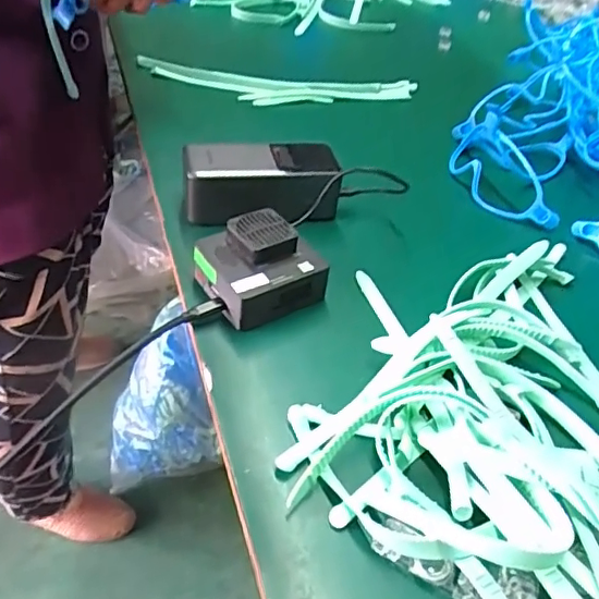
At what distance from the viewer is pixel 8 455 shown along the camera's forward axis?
2.528 feet

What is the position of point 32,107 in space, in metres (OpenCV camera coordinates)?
(-0.266, -0.191, 0.605)

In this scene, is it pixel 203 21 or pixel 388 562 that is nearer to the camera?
pixel 388 562

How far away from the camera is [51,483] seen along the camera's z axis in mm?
890

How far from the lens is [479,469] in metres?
0.344

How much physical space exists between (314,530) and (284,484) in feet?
0.104

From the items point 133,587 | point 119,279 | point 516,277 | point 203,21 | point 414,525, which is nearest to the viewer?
point 414,525

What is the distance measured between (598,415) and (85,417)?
0.995m

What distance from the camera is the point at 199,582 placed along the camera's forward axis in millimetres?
1023

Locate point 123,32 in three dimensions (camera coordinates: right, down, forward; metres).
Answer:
(-0.264, -0.401, 0.913)

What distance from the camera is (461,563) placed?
1.006 ft

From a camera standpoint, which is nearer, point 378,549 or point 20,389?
point 378,549

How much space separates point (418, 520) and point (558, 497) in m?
0.085

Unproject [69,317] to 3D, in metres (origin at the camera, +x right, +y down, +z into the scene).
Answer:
(-0.273, 0.021, 0.722)

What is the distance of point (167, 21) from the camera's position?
923 mm

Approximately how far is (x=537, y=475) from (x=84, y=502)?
89.7 cm

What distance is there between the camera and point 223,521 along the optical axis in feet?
3.545

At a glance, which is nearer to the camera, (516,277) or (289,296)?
(289,296)

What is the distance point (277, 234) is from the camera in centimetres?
44.0

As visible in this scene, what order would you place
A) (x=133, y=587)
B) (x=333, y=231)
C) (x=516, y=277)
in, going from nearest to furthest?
1. (x=516, y=277)
2. (x=333, y=231)
3. (x=133, y=587)

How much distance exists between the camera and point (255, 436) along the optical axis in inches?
14.43

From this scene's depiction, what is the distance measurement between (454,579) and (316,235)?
0.309m

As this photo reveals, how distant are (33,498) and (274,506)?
0.704 metres
